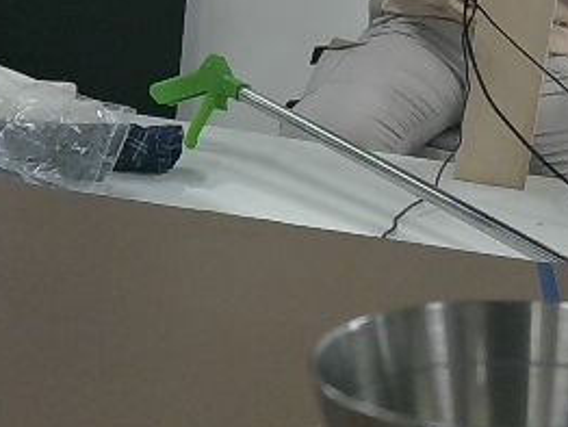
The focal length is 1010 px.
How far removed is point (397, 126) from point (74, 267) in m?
0.967

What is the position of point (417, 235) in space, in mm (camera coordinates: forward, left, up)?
(1038, -138, -23)

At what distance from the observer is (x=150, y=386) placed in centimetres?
46.0

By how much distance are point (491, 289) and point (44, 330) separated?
264 mm

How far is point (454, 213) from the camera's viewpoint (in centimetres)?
100.0

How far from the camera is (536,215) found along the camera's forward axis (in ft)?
3.801

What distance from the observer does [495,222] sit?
0.968 meters

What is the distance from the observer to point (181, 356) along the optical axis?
49.0 centimetres

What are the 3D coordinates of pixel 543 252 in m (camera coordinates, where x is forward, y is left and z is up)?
(0.924, -0.242, -0.037)

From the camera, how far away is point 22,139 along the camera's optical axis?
99.9 cm

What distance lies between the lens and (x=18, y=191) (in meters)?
0.705

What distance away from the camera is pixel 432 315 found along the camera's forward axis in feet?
0.872

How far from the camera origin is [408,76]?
5.058ft

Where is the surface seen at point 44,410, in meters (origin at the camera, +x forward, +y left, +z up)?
(0.433, 0.096, -0.080)

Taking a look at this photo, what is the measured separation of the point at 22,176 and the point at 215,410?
581mm
